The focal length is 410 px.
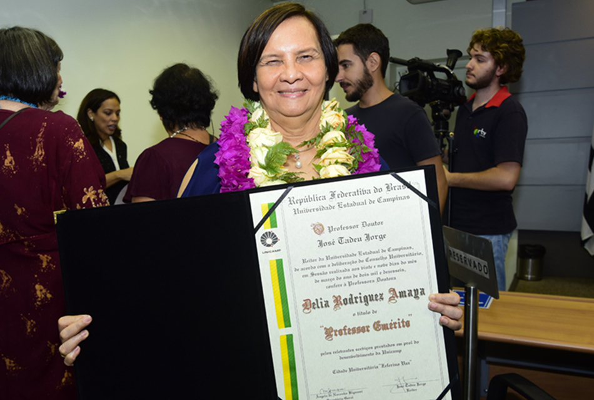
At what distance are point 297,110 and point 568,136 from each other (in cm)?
360

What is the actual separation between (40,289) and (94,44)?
2066 mm

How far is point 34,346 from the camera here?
139cm

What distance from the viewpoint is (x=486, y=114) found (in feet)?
7.82

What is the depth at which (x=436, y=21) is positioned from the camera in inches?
173

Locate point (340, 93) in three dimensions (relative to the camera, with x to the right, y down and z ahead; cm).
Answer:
(52, -128, 495)

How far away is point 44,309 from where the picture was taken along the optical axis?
1.39 meters

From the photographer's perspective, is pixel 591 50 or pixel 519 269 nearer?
pixel 591 50

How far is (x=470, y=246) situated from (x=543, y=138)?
11.4 ft

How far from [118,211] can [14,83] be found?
3.08 ft

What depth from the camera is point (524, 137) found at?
2.29m

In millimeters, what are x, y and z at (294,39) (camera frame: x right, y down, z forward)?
(-6, -425, 1091)

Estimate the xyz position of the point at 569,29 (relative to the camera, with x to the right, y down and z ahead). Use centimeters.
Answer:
(238, -149, 361)

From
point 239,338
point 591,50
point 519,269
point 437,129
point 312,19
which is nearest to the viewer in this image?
point 239,338

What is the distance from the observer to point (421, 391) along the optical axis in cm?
78

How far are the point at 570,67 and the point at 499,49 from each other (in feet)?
5.79

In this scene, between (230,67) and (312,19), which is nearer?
(312,19)

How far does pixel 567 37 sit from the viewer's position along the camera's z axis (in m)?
3.61

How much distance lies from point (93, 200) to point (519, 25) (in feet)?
13.1

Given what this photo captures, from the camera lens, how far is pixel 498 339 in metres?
1.35

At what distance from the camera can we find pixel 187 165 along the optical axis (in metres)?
1.85

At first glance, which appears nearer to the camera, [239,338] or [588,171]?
[239,338]

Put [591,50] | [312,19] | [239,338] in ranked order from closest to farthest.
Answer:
[239,338], [312,19], [591,50]
